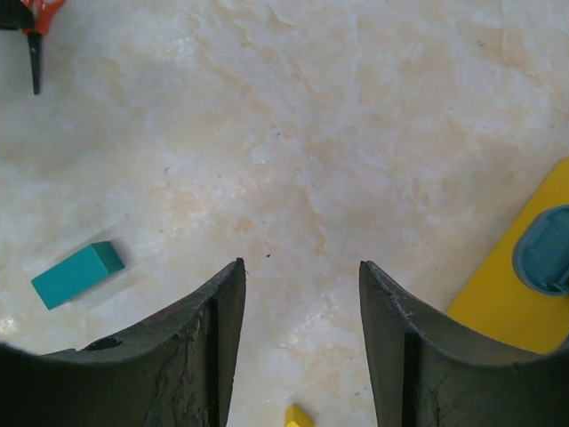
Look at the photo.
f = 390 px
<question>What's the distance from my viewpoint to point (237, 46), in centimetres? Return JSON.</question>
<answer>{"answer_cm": 29.5}</answer>
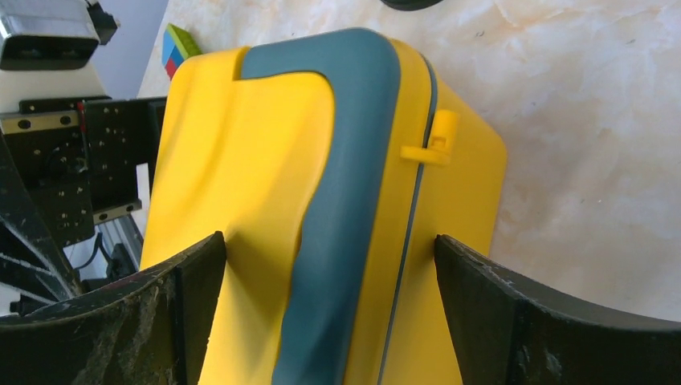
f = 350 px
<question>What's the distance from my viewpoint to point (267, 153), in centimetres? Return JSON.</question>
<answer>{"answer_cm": 13.1}</answer>
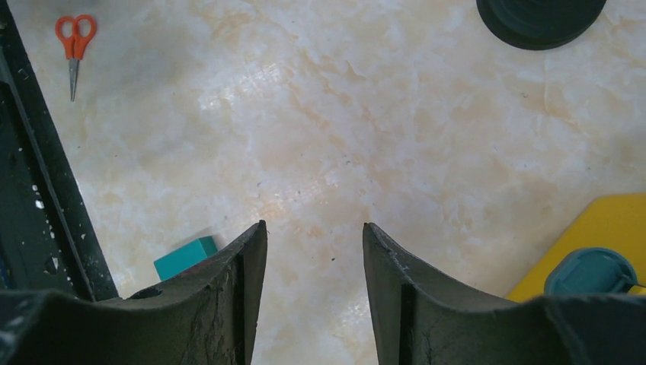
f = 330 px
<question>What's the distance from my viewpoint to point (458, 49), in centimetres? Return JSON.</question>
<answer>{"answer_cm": 31.0}</answer>
